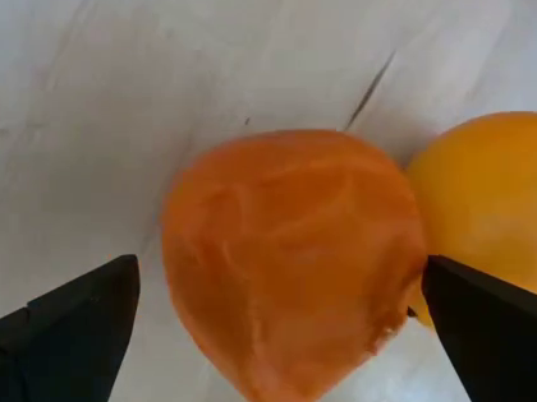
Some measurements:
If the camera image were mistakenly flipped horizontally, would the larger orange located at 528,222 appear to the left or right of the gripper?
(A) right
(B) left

B

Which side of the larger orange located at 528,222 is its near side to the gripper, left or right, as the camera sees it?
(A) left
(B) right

A

